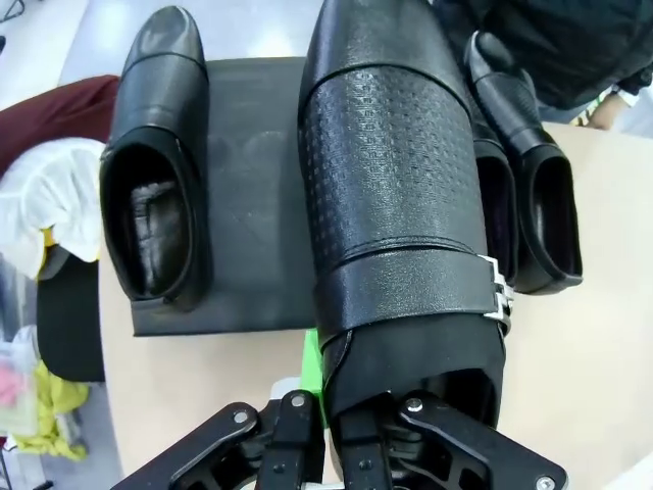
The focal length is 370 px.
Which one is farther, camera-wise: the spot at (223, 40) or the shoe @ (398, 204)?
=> The spot at (223, 40) is more distant.
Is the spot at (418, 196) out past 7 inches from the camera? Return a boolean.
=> False
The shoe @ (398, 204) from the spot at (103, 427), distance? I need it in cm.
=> Close to 141.3 centimeters.
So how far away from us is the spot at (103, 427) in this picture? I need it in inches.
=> The spot at (103, 427) sits about 41.5 inches away.
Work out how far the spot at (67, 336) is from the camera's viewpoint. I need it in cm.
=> I'd estimate 77.8 centimeters.
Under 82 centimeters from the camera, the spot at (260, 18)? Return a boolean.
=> False
